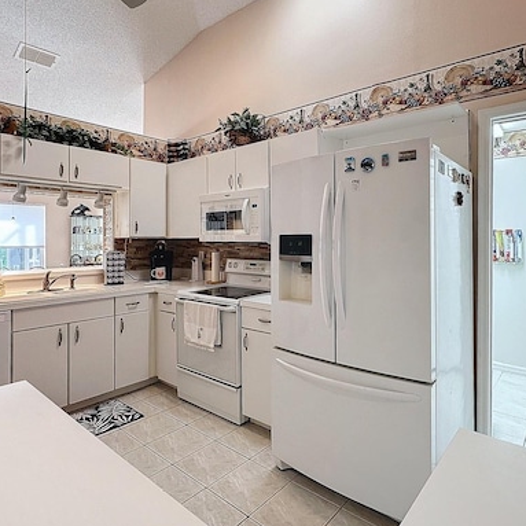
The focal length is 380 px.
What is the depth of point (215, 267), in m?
3.519
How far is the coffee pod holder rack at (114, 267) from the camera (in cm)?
352.3
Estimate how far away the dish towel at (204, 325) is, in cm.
282.2
